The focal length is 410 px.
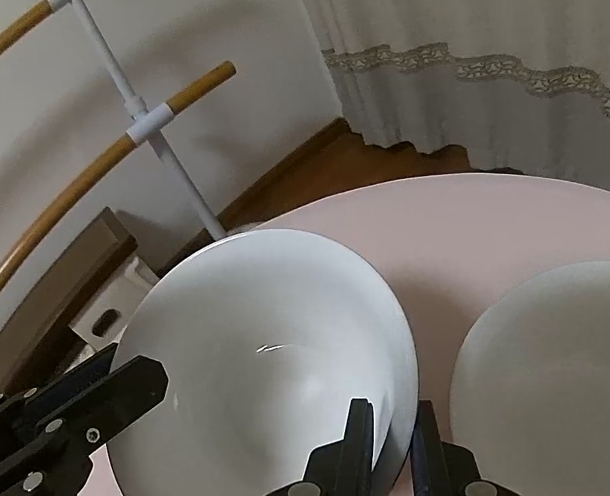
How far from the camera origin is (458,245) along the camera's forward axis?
234 mm

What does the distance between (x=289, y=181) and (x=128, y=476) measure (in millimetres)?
1534

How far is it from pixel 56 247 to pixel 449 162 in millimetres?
1348

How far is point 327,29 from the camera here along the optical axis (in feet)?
4.238

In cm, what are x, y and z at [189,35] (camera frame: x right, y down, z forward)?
(-41.1, -71.0, 120.2)

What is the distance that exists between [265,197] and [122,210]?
0.569 metres

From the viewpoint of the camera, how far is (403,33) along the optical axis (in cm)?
109.6

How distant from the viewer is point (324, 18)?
1272mm

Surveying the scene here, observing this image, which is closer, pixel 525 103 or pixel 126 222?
pixel 525 103

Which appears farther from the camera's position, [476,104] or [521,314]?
[476,104]

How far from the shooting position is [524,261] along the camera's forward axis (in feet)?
0.679

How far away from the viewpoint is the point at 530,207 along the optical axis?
229 millimetres

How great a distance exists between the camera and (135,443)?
140 mm

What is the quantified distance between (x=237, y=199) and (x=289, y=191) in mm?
214

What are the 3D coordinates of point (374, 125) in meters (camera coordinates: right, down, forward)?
(0.242, -0.455, 1.456)

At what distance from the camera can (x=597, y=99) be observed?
74.8 cm

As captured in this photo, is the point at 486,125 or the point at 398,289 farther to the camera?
the point at 486,125

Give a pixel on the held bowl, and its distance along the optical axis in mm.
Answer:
(261, 362), 172 mm
